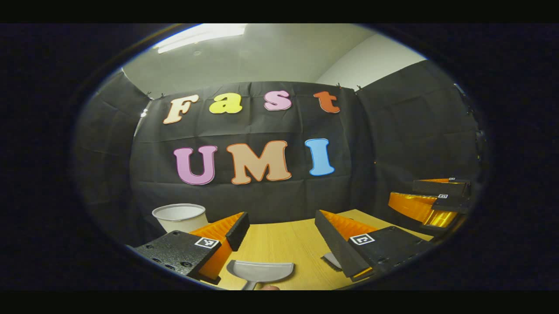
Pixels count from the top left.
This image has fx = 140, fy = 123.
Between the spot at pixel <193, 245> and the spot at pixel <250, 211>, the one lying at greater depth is the spot at pixel <250, 211>.
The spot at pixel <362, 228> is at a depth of 7 cm.
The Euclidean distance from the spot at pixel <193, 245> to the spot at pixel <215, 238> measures 2 cm.
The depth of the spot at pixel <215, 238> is 7 cm.
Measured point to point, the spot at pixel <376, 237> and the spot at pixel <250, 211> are 55 cm apart.
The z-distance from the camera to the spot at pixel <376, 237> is 5 cm.
